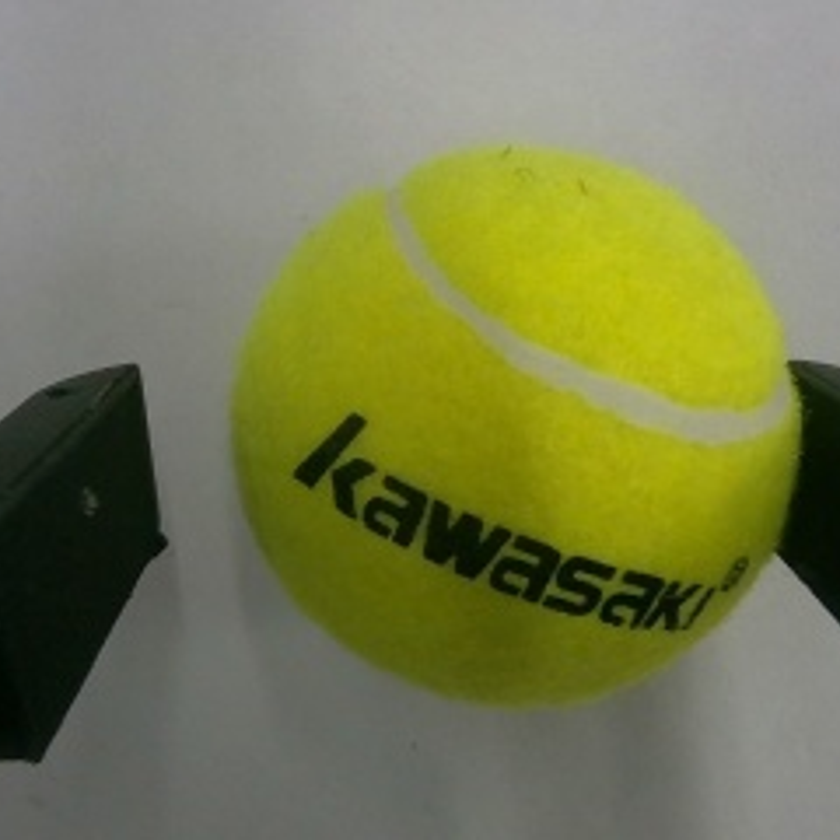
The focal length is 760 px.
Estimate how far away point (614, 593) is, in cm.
6.7
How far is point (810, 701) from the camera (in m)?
0.130
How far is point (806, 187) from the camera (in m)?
0.131
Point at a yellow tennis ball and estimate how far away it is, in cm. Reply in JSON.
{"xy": [516, 400], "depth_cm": 6.4}
